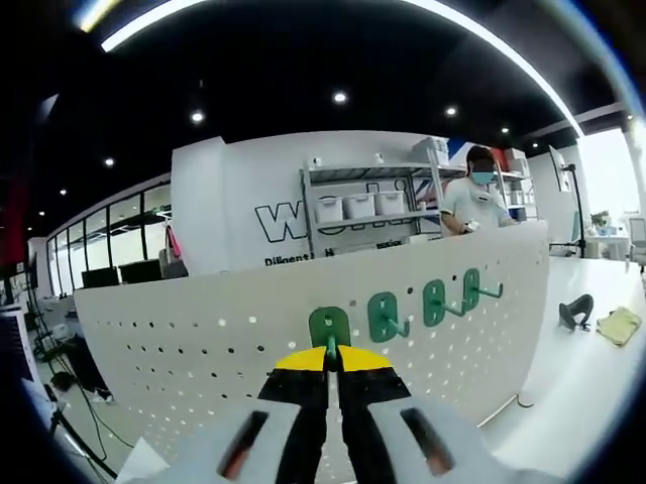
Input: Who's closer to the camera, the point at (331, 148) or the white perforated mounting plate at (201, 348)? Answer in a sentence.
Output: The white perforated mounting plate at (201, 348) is closer to the camera.
Input: Need depth of the green hook assembly at (330, 328) from the camera. Answer in a sentence.
Output: It's 12.5 centimetres away.
Input: Depth-wise, which is further back, the point at (448, 201) or the point at (360, 182)? Answer in a sentence.
Output: The point at (360, 182) is deeper.
Input: What's the camera depth reading for the point at (506, 280)? Tell me briefly.
Output: Depth: 19.2 centimetres.
Input: Determine whether the point at (219, 365) is positioned at a distance of less than 8.6 centimetres from the camera.
Output: No.
Input: If you measured from the camera, would the point at (254, 246) or the point at (487, 260) be closer? Answer in a sentence.
Output: I'd say the point at (487, 260).
Input: What's the distance between the green hook assembly at (330, 328) and the white perforated mounting plate at (201, 348)? Answer in a sentence.
Output: It's about 11.5 centimetres.
